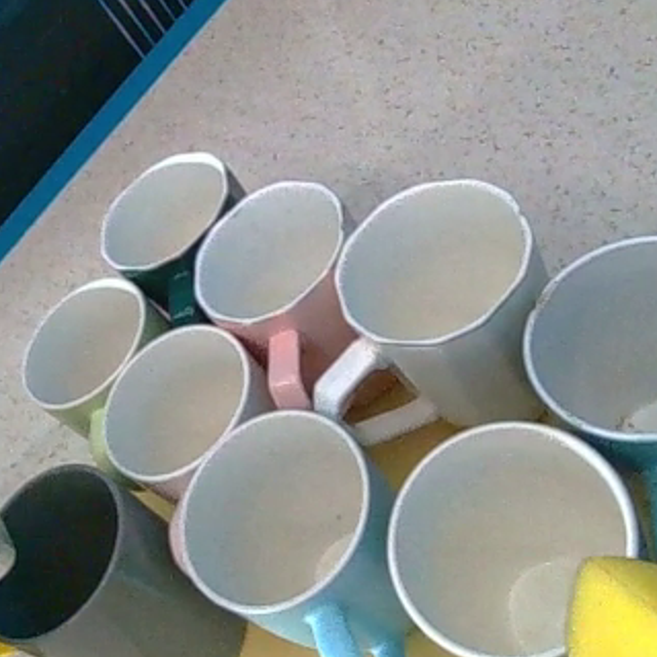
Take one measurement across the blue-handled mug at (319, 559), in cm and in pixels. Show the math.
Actual span: about 6.9 cm
Endpoints: (267, 628), (382, 479)
Apparent span = sqrt((382 - 267)^2 + (628 - 479)^2) = 188 px
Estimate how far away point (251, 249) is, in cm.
41.3
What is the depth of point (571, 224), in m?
0.445
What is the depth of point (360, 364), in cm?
33.1
